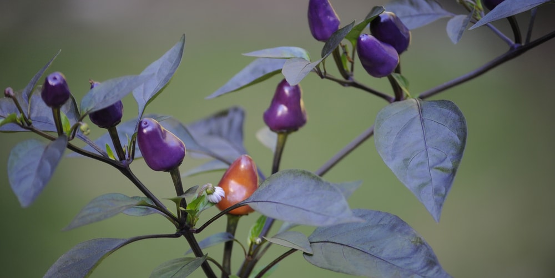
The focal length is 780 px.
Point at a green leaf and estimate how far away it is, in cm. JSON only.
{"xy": [423, 147], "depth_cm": 24.7}
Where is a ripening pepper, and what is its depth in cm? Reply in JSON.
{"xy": [238, 184], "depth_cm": 27.4}
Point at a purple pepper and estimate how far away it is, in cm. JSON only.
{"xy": [286, 109], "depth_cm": 30.3}
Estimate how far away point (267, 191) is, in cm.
24.9
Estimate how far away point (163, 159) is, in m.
0.25
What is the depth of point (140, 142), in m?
0.24
